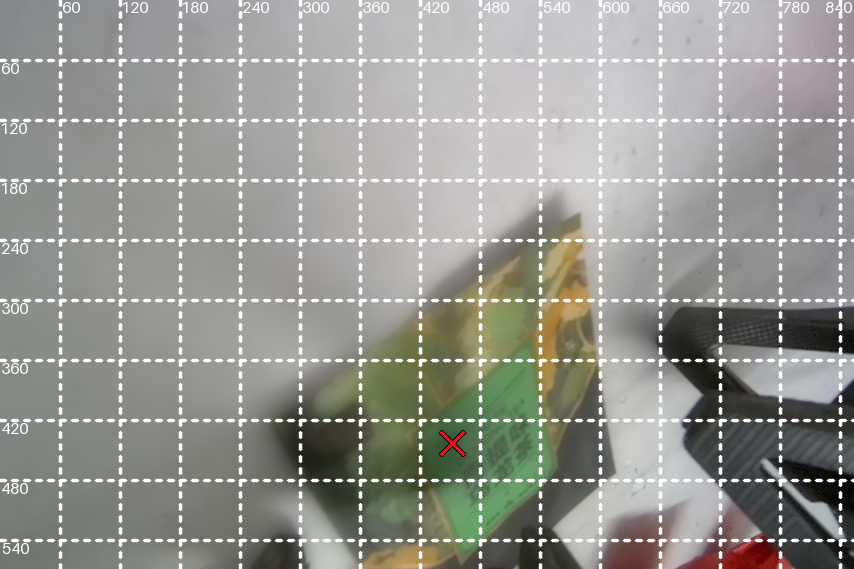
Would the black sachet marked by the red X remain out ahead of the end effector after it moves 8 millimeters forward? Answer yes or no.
Yes
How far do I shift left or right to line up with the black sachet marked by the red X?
13 millimeters right
